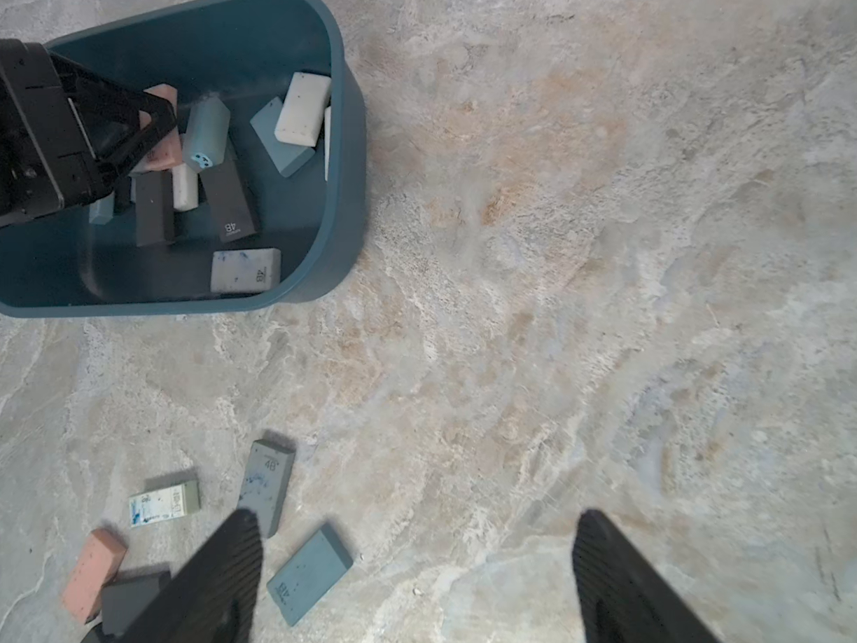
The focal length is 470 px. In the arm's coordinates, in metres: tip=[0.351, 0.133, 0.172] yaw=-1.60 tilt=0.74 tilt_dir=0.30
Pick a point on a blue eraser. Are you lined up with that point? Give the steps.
Blue eraser: pixel (322, 561)
Where the gripper would land if lowered vertically: (510, 446)
Error right in the picture ≈ -0.099 m
Error up in the picture ≈ -0.058 m
Picture right, in the arm's axes = (cos(yaw), sin(yaw)) = (cos(-1.60), sin(-1.60)) = (-0.029, -1.000)
Picture up, in the arm's axes = (-sin(yaw), cos(yaw)) = (1.000, -0.029)
Move = error right * picture right + error up * picture up = -0.099 * (-0.029, -1.000) + (-0.058) * (1.000, -0.029) = (-0.055, 0.101) m
Goal = tip + move = (0.351, 0.133) + (-0.055, 0.101) = (0.296, 0.234) m
Length of the move = sqrt((-0.055)^2 + 0.101^2) = 0.115 m
Lined up (within 0.02 m)? 0.115 >= 0.02, so no
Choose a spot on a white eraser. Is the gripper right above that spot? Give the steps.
White eraser: pixel (308, 91)
Where the gripper would land if lowered vertically: (510, 446)
Error right in the picture ≈ -0.114 m
Error up in the picture ≈ 0.192 m
Picture right, in the arm's axes = (cos(yaw), sin(yaw)) = (cos(-1.60), sin(-1.60)) = (-0.029, -1.000)
Picture up, in the arm's axes = (-sin(yaw), cos(yaw)) = (1.000, -0.029)
Move = error right * picture right + error up * picture up = -0.114 * (-0.029, -1.000) + 0.192 * (1.000, -0.029) = (0.195, 0.108) m
Goal = tip + move = (0.351, 0.133) + (0.195, 0.108) = (0.546, 0.241) m
Length of the move = sqrt(0.195^2 + 0.108^2) = 0.223 m
Lined up (within 0.02 m)? 0.223 >= 0.02, so no
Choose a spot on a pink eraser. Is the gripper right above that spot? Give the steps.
Pink eraser: pixel (103, 550)
Where the gripper would land if lowered vertically: (510, 446)
Error right in the picture ≈ -0.248 m
Error up in the picture ≈ -0.067 m
Picture right, in the arm's axes = (cos(yaw), sin(yaw)) = (cos(-1.60), sin(-1.60)) = (-0.029, -1.000)
Picture up, in the arm's axes = (-sin(yaw), cos(yaw)) = (1.000, -0.029)
Move = error right * picture right + error up * picture up = -0.248 * (-0.029, -1.000) + (-0.067) * (1.000, -0.029) = (-0.060, 0.250) m
Goal = tip + move = (0.351, 0.133) + (-0.060, 0.250) = (0.291, 0.383) m
Length of the move = sqrt((-0.060)^2 + 0.250^2) = 0.257 m
Lined up (within 0.02 m)? 0.257 >= 0.02, so no
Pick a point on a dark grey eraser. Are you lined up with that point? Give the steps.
Dark grey eraser: pixel (154, 202)
Where the gripper would land if lowered vertically: (510, 446)
Error right in the picture ≈ -0.218 m
Error up in the picture ≈ 0.133 m
Picture right, in the arm's axes = (cos(yaw), sin(yaw)) = (cos(-1.60), sin(-1.60)) = (-0.029, -1.000)
Picture up, in the arm's axes = (-sin(yaw), cos(yaw)) = (1.000, -0.029)
Move = error right * picture right + error up * picture up = -0.218 * (-0.029, -1.000) + 0.133 * (1.000, -0.029) = (0.139, 0.214) m
Goal = tip + move = (0.351, 0.133) + (0.139, 0.214) = (0.490, 0.347) m
Length of the move = sqrt(0.139^2 + 0.214^2) = 0.255 m
Lined up (within 0.02 m)? 0.255 >= 0.02, so no
